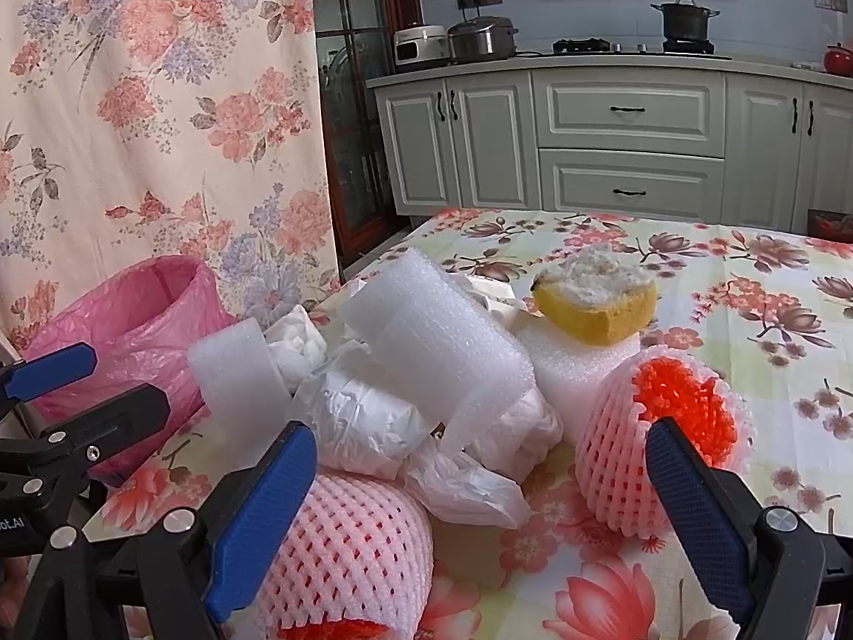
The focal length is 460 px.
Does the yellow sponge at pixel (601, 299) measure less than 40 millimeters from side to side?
nope
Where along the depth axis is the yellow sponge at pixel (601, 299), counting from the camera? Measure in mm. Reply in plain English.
From where the picture was taken, the yellow sponge at pixel (601, 299) is about 245 millimeters away.
